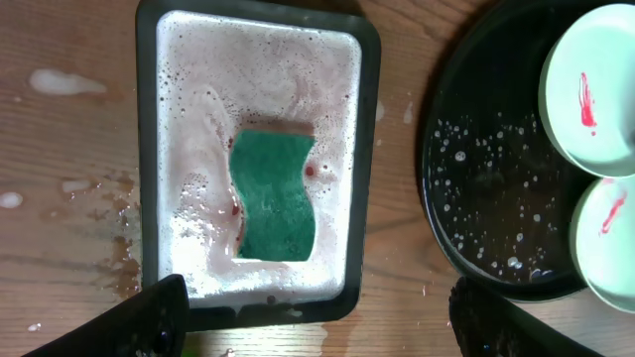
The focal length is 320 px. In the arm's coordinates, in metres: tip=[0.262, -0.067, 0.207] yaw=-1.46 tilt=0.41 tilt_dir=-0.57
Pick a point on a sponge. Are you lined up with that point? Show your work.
Sponge: at (275, 193)
Going straight down, the gripper lands at: (262, 188)
Gap right in the picture ≈ 0.011 m
Gap up in the picture ≈ -0.005 m
Picture right, in the arm's axes = (cos(yaw), sin(yaw)) = (cos(-1.46), sin(-1.46)) = (0.111, -0.994)
Picture up, in the arm's axes = (-sin(yaw), cos(yaw)) = (0.994, 0.111)
Move = gap right × picture right + gap up × picture up = 0.011 × (0.111, -0.994) + (-0.005) × (0.994, 0.111) = (-0.004, -0.011) m
Target = tip + move = (0.262, -0.067) + (-0.004, -0.011) = (0.258, -0.078) m
Length of the move = √((-0.004)² + (-0.011)²) = 0.012 m
Lined up (within 0.02 m)? 0.012 < 0.02, so yes
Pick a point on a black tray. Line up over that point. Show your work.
Black tray: at (486, 188)
Going straight down, the gripper lands at: (262, 188)
Gap right in the picture ≈ 0.249 m
Gap up in the picture ≈ -0.014 m
Picture right, in the arm's axes = (cos(yaw), sin(yaw)) = (cos(-1.46), sin(-1.46)) = (0.111, -0.994)
Picture up, in the arm's axes = (-sin(yaw), cos(yaw)) = (0.994, 0.111)
Move = gap right × picture right + gap up × picture up = 0.249 × (0.111, -0.994) + (-0.014) × (0.994, 0.111) = (0.014, -0.249) m
Target = tip + move = (0.262, -0.067) + (0.014, -0.249) = (0.276, -0.316) m
Length of the move = √(0.014² + (-0.249)²) = 0.249 m
Lined up before the move (within 0.02 m)? 0.249 ≥ 0.02, so no
